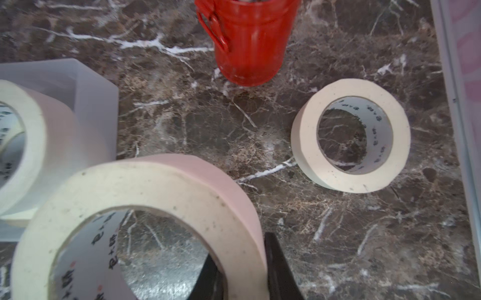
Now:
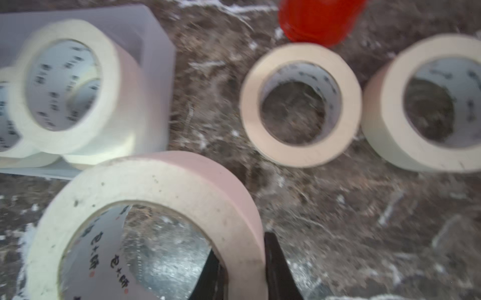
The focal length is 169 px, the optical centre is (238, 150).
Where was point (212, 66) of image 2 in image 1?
[156, 105]
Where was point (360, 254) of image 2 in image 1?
[300, 269]
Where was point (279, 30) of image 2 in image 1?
[217, 70]
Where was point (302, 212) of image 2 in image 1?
hidden
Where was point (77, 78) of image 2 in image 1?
[8, 130]
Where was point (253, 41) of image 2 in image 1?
[194, 80]
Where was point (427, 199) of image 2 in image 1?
[351, 213]
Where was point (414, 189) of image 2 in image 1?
[340, 206]
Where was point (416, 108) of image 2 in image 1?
[337, 135]
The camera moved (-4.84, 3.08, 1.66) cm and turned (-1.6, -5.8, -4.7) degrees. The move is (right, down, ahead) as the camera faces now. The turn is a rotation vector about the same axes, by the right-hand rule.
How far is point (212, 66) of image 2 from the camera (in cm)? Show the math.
Match in image 1: (156, 105)
Lens distortion: small, but non-square pixels can throw off triangulation
Depth: about 21.9 cm
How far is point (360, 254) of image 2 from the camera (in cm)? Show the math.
Match in image 1: (300, 269)
Lens distortion: small, but non-square pixels can throw off triangulation
Depth: about 18.4 cm
